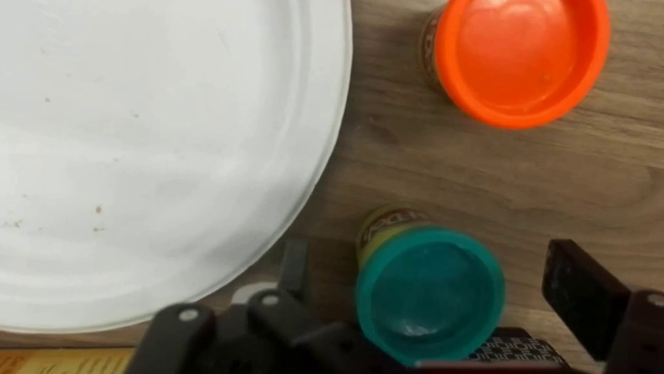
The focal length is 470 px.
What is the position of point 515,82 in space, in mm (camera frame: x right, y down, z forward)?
(56, -32, 143)

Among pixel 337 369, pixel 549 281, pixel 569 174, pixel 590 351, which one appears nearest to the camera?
pixel 337 369

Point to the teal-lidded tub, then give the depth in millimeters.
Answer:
[429, 293], 160 millimeters

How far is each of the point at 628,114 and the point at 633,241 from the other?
61 millimetres

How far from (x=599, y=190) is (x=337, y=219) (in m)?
0.120

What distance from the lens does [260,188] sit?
185 mm

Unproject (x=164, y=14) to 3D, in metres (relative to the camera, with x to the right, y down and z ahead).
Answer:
(-0.062, -0.064, 0.176)

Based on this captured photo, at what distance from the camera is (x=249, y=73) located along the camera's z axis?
0.602 feet

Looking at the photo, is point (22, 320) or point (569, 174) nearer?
point (22, 320)

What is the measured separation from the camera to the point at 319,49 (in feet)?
0.551

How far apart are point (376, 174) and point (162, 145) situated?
0.088 m

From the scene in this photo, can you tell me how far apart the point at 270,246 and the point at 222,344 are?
0.078 meters

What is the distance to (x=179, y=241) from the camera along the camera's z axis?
0.194 metres

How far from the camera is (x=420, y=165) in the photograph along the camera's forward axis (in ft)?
0.661

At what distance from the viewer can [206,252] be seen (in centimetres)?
19.1

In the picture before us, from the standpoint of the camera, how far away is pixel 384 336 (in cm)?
16.3

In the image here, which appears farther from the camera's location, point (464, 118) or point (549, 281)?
point (464, 118)

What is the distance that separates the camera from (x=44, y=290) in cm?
18.9
